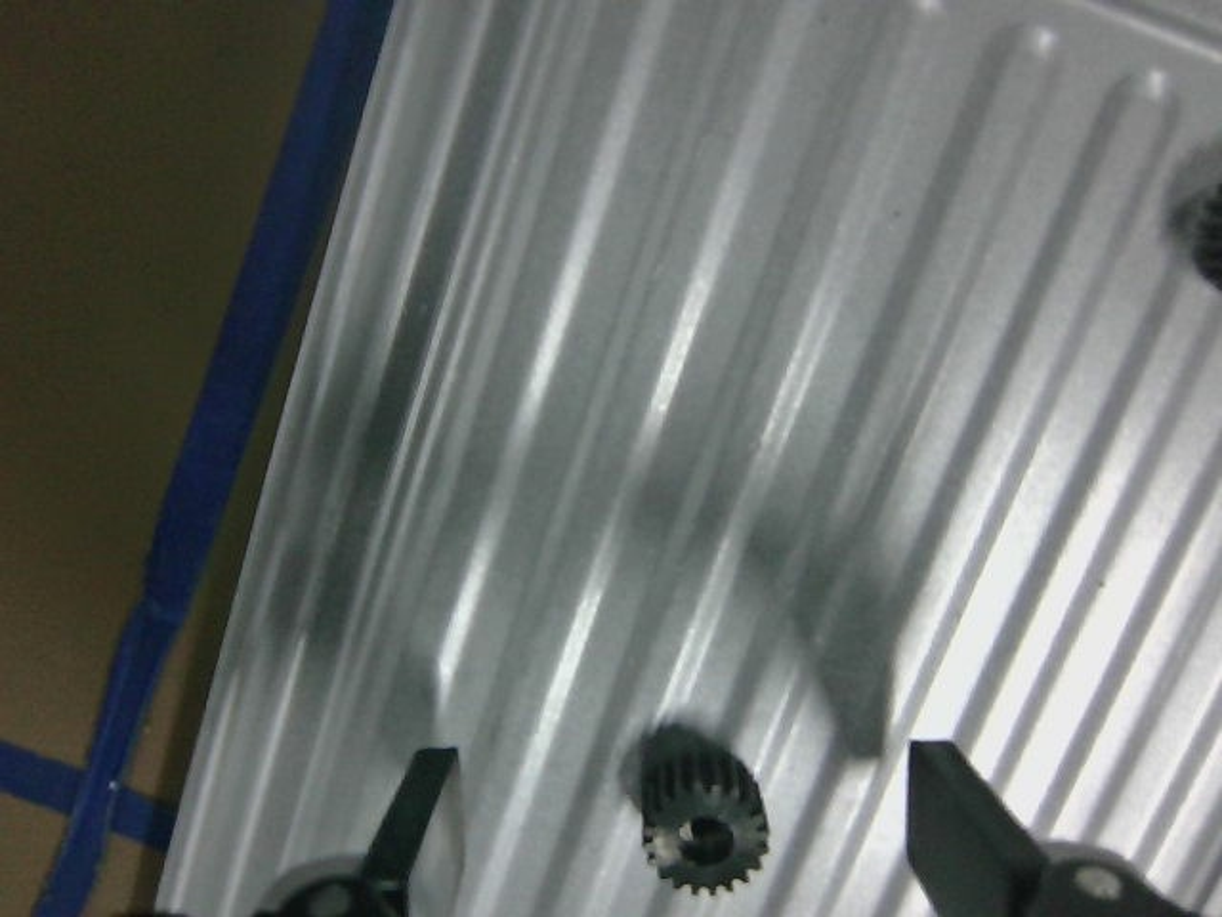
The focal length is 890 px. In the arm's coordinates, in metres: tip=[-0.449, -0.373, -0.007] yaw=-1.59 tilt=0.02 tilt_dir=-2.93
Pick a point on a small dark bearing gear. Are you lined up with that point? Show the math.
Small dark bearing gear: at (705, 812)
Spot straight below the gripper: (680, 778)
Error right in the image ≈ 0.003 m
Error up in the image ≈ 0.000 m
Image right, in the arm's axes = (cos(yaw), sin(yaw)) = (cos(-1.59), sin(-1.59)) = (-0.019, -1.000)
Image up, in the arm's axes = (-sin(yaw), cos(yaw)) = (1.000, -0.019)
Move = error right · image right + error up · image up = 0.003 · (-0.019, -1.000) + 0.000 · (1.000, -0.019) = (0.000, -0.003) m
Target = tip + move = (-0.449, -0.373) + (0.000, -0.003) = (-0.449, -0.376) m
Length of the move = √(0.000² + (-0.003)²) = 0.003 m
Lined up (within 0.02 m)? 0.003 < 0.02, so yes
